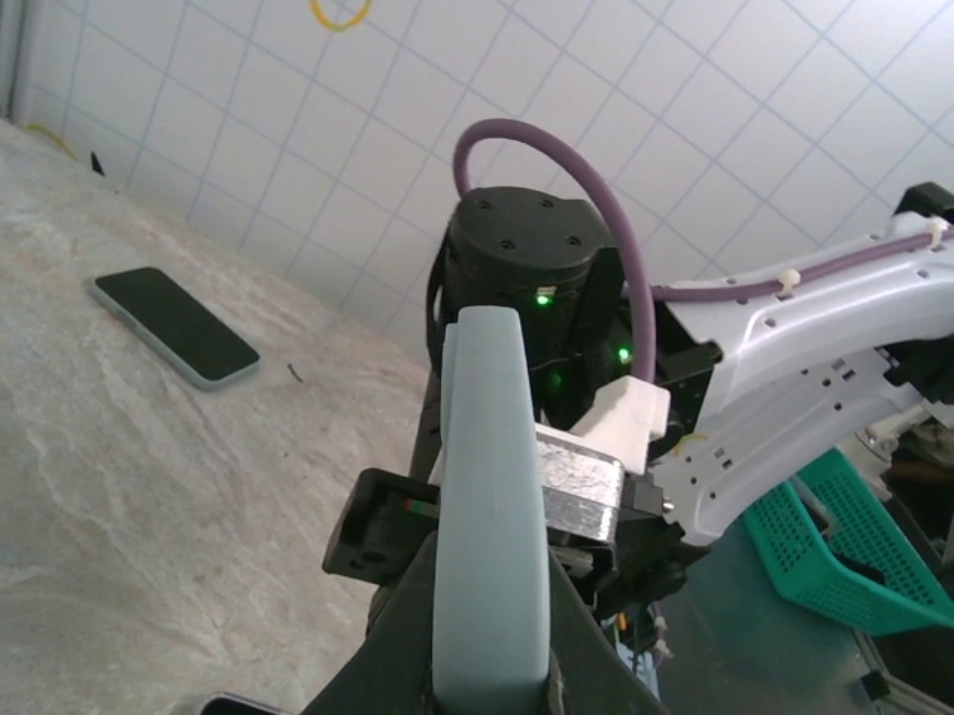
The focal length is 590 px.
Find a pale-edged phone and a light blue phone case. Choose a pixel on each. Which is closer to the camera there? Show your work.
Pale-edged phone: pixel (175, 326), depth ≈ 51.9 cm
Light blue phone case: pixel (485, 492), depth ≈ 6.8 cm
Comparison: 6.8 < 51.9
Answer: light blue phone case
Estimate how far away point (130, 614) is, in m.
0.347
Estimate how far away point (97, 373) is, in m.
0.454
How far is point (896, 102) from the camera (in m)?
0.608
